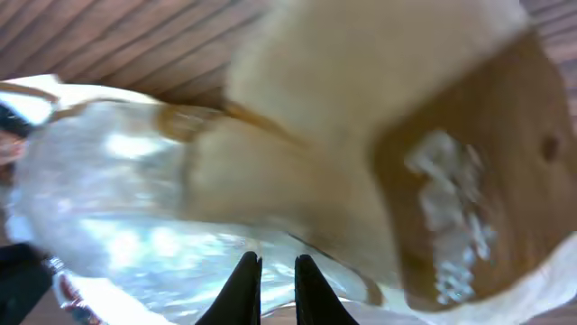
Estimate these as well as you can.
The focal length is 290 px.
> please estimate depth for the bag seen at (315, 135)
Around 4.2 in
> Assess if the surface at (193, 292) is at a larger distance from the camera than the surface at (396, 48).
Yes
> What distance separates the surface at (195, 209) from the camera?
Around 4.4 in
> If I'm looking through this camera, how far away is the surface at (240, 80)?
Around 4.4 in
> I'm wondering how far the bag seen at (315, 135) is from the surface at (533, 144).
Around 2.8 in
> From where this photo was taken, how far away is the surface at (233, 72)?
Around 4.3 in
